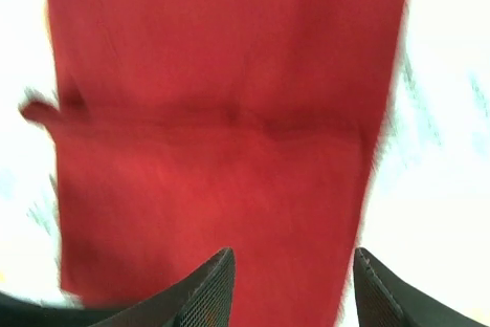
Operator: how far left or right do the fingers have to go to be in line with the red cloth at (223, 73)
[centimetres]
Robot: Left by 4.5 cm.
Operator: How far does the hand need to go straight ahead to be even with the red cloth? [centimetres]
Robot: 14.4 cm.
